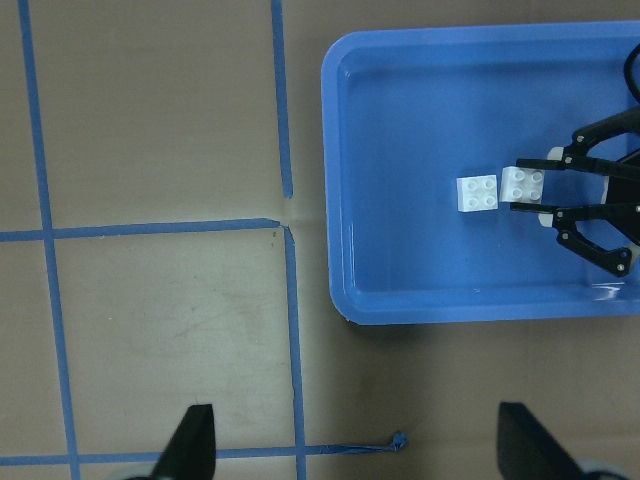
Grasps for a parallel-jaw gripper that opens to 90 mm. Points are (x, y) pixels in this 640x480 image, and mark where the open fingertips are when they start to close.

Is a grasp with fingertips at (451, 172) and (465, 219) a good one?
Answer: Yes

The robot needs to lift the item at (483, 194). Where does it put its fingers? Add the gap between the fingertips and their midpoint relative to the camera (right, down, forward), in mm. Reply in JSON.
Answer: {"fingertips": [[464, 163], [482, 224]], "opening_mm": 62, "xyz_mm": [146, -46, 447]}

